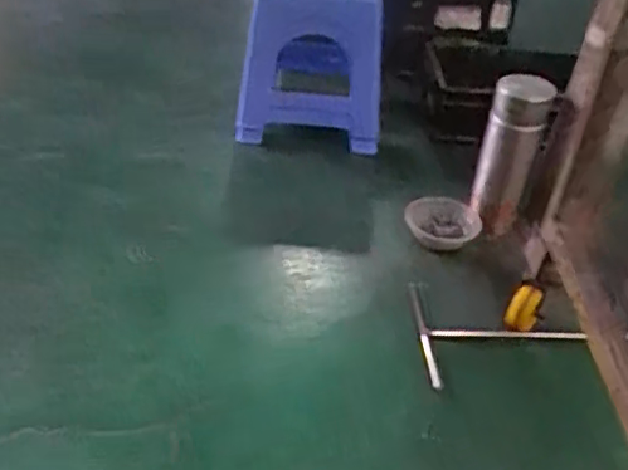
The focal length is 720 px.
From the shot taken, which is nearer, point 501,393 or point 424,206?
point 501,393

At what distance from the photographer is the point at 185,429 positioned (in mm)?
829

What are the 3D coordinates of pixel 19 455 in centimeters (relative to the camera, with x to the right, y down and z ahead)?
(-31.4, 23.6, 75.7)

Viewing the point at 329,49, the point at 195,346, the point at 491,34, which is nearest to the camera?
the point at 195,346

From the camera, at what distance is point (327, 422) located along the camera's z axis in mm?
870

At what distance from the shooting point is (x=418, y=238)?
3.791 feet

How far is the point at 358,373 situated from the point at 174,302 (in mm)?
348

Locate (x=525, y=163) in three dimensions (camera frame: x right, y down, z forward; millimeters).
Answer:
(340, -114, 1176)

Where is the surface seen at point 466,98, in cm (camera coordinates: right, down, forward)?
(30.5, -27.4, 145.9)

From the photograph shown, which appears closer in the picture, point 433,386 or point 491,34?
point 433,386

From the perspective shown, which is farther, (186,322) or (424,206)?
(424,206)

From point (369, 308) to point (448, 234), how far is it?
0.202 metres

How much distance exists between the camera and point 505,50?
184.3 centimetres

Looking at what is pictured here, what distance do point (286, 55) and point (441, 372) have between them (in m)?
0.744

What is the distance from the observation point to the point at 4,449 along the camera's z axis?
2.528 feet

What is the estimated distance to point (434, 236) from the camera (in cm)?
115.8

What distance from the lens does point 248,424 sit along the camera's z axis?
87.3 centimetres

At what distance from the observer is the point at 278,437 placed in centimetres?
85.5

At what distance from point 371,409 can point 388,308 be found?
8.25 inches

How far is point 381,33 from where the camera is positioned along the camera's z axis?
158.1cm

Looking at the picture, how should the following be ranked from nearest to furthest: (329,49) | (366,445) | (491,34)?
(366,445), (329,49), (491,34)

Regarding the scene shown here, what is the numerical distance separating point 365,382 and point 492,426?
0.526ft

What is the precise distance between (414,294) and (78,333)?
1.558 feet
